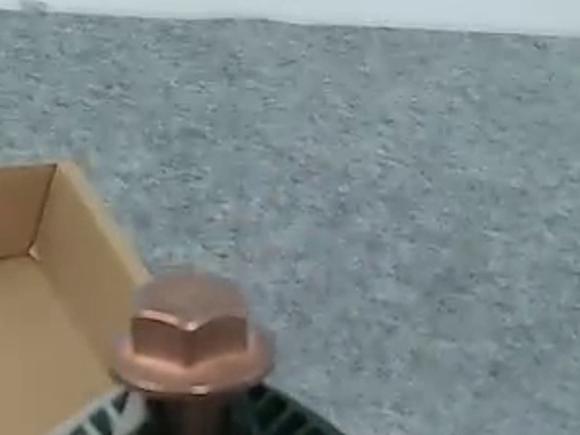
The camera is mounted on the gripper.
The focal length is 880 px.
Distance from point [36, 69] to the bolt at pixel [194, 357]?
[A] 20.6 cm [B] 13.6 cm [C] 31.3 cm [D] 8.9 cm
[C] 31.3 cm

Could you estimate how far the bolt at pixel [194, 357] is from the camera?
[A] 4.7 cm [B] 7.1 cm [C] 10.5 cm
[C] 10.5 cm

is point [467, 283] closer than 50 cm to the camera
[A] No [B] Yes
[B] Yes

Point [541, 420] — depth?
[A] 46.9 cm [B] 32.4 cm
[B] 32.4 cm

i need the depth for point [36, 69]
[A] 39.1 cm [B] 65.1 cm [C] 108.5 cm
[A] 39.1 cm

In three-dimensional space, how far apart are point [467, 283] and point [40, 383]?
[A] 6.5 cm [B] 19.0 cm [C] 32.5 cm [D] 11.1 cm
[B] 19.0 cm

